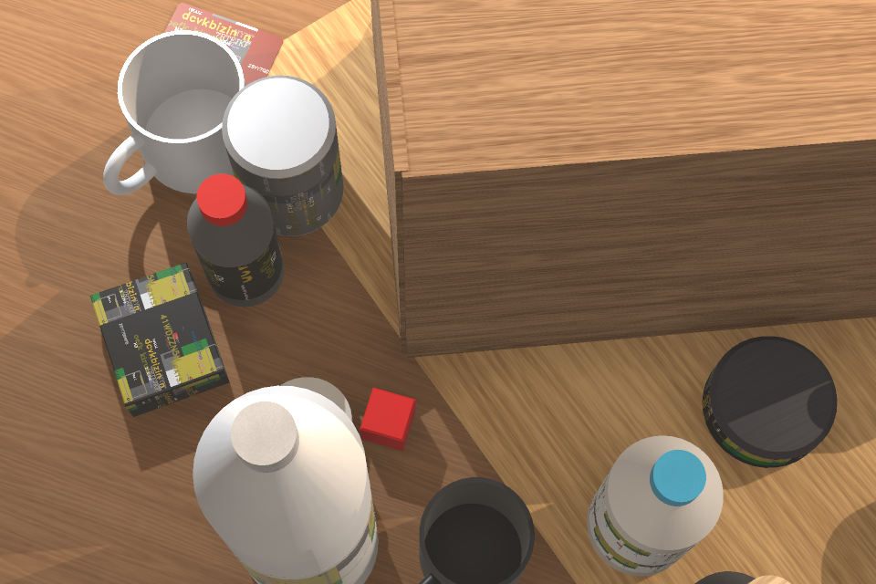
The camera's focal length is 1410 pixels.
Does the camera see the cube at (388, 419) at a greater distance than point (544, 54)? Yes or no?
Yes.
Less than 180 cm between the lens and the can at (286, 151)? Yes or no?
Yes.
Camera-to-bottle at (235, 241) range? Report lengths in centimetres. Roughly is fine.
89
Distance from the bottle at (235, 241) to the can at (286, 151)? Report lengths in centimetres. Roughly is fine.
7
What's the depth of point (747, 320) in this frame? Report lengths in centimetres. Roughly is fine.
97
How far is point (866, 301) from where the picture was taken? Report lengths in centimetres. Roughly is fine.
95
Tell me the distance from the viewpoint to point (283, 133). Report lengths in centimetres. Roughly is fine.
91
